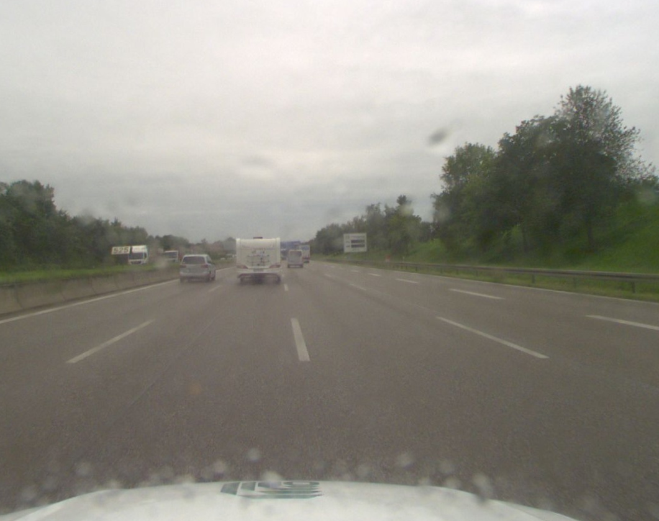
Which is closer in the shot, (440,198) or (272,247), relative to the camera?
(272,247)

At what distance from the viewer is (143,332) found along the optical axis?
1181 cm

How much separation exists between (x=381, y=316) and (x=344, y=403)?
8797 millimetres

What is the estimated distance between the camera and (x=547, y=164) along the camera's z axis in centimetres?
5027

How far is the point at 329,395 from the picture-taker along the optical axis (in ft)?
21.4

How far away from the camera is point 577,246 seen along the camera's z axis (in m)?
51.7

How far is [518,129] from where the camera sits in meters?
57.7

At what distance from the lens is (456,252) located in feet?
267

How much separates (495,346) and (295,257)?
2680 inches

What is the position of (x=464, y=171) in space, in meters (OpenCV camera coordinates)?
(15.07, -10.23, 71.88)

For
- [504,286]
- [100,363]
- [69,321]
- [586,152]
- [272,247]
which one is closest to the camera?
[100,363]

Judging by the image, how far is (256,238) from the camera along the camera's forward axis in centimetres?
3203

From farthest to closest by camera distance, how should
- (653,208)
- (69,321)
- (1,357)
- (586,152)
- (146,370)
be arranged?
(653,208)
(586,152)
(69,321)
(1,357)
(146,370)

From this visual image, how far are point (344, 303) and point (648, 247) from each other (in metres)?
29.5

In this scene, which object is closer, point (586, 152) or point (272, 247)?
point (272, 247)

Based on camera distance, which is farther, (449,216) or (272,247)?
(449,216)

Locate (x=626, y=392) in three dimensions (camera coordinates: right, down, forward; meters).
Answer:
(3.12, 1.39, 6.90)

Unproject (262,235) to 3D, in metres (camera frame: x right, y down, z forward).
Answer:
(-4.11, -1.46, 35.09)

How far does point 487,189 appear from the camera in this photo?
63361 mm

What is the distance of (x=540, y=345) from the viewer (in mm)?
10186

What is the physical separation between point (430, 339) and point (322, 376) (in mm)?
3753

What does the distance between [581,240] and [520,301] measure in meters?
37.8

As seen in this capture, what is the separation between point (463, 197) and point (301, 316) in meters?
49.5
